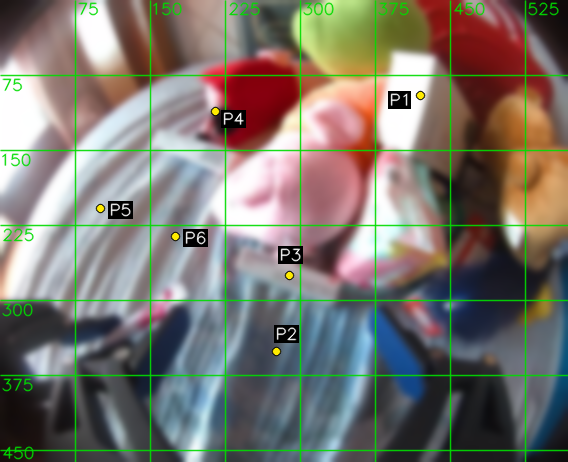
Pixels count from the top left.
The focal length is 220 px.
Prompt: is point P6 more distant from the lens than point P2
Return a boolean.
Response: True

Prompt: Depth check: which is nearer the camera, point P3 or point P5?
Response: Point P3

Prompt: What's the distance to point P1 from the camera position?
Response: Roughly 8.9 cm

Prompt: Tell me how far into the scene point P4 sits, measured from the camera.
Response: Roughly 18.7 cm

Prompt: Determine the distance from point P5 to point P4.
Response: Roughly 20.2 cm

